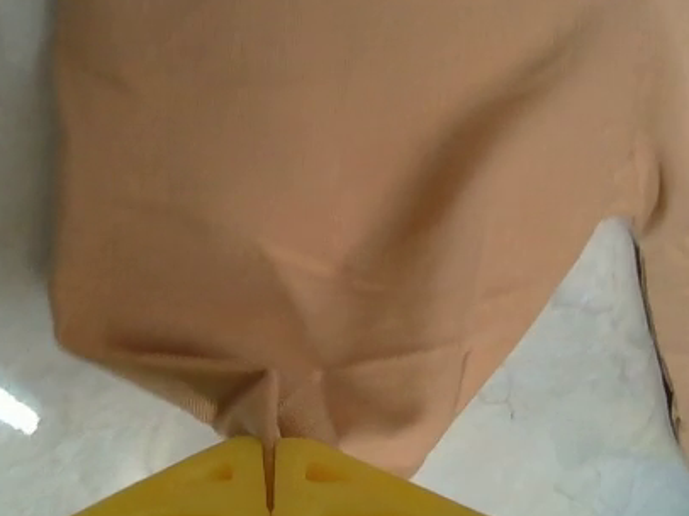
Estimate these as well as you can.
Between point column 170, row 158 and point column 150, row 430, the object deeper in the scene is point column 150, row 430.
Between point column 515, row 382 and point column 447, row 192, the object deeper in the scene is point column 515, row 382.
Between point column 150, row 207 and point column 443, row 78, the object deeper in the scene is point column 443, row 78.
Relative to the camera, point column 5, row 372 sits at a depth of 10.2 cm.
A straight line from point column 170, row 158 to point column 515, row 382 would be 14.3 cm long.
The direct distance between point column 150, row 207 and point column 5, row 372 works out to 3.5 cm.
